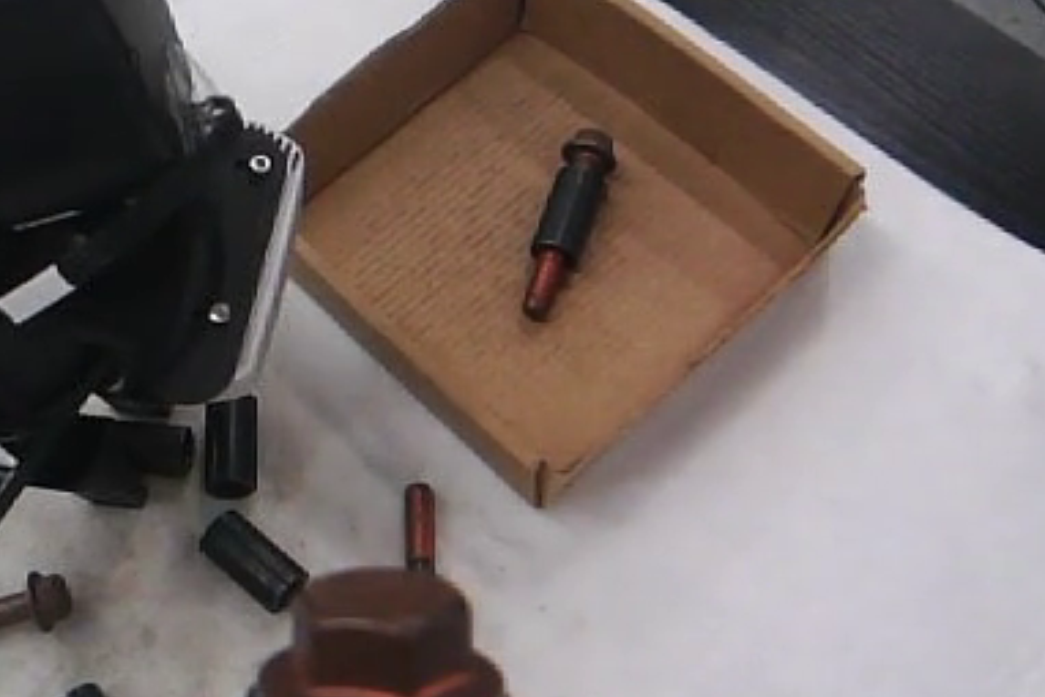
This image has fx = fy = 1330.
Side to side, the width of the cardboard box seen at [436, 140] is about 15.9 centimeters.
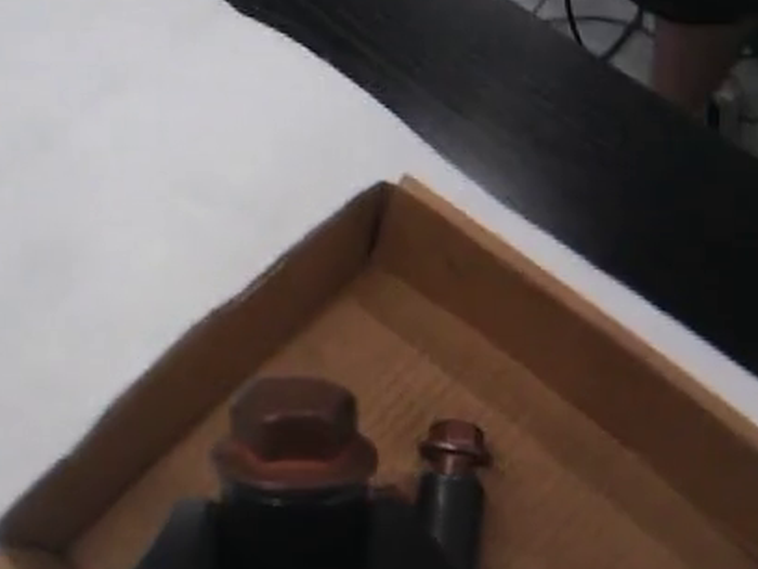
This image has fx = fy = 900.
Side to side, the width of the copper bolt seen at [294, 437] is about 1.5 centimeters.
